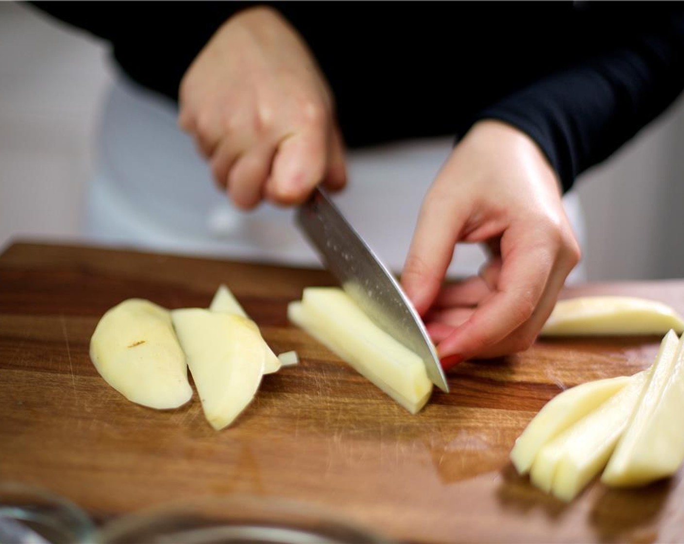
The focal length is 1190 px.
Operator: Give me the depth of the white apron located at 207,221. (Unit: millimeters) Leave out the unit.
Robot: 802
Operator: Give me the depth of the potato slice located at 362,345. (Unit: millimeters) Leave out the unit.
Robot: 593
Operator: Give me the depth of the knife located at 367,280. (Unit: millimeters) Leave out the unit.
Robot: 615
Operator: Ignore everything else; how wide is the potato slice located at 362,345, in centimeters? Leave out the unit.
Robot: 2.3
